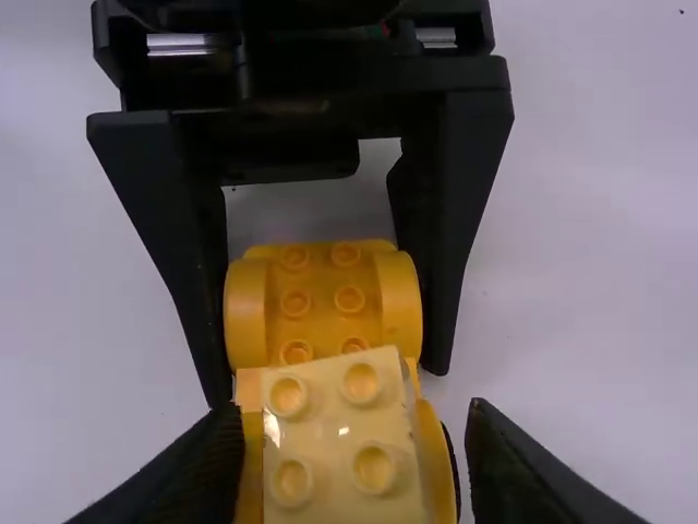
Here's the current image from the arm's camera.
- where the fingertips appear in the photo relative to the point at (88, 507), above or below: above
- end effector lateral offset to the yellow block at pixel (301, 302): left 0.6 in
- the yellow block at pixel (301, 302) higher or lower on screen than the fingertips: higher
